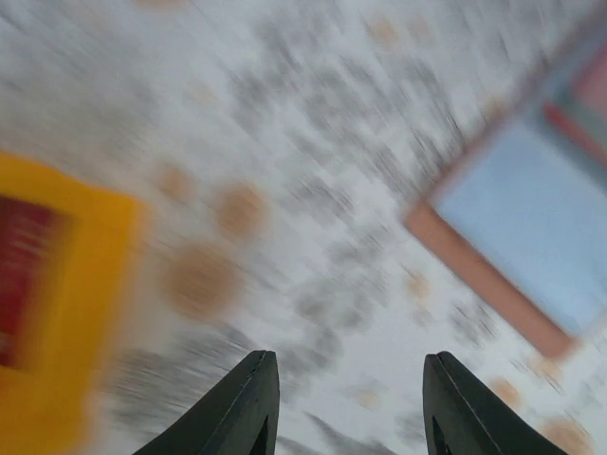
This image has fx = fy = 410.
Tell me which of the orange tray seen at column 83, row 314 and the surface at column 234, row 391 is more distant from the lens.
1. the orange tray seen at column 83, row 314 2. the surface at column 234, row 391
1.

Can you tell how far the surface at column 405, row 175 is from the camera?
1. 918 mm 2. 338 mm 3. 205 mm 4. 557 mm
3.

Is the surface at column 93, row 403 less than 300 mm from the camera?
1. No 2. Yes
2.

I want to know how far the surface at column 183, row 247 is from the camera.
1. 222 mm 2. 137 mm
1.

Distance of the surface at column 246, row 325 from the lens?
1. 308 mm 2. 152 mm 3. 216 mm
3.

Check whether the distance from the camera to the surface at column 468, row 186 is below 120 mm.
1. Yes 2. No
2.

